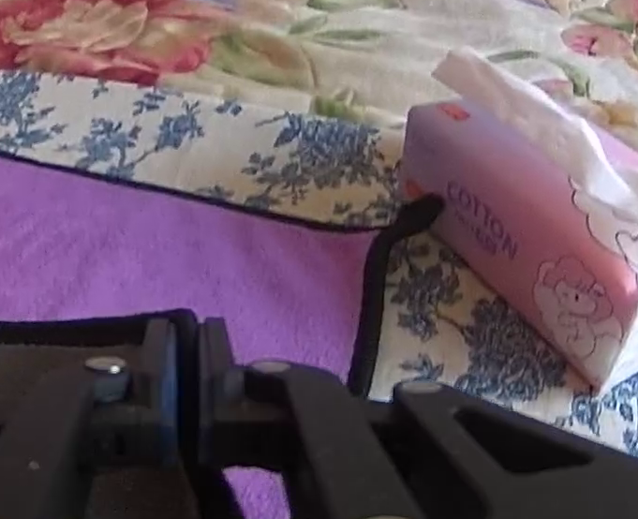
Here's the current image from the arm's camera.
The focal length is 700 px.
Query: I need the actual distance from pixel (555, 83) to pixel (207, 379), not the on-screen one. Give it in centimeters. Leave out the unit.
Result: 50.4
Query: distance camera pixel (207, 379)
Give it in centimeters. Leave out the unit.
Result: 10.3
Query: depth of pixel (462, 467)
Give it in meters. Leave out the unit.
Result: 0.073
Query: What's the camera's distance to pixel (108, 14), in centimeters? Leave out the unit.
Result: 60.6
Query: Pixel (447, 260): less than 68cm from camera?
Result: yes
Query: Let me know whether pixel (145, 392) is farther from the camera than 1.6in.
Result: yes
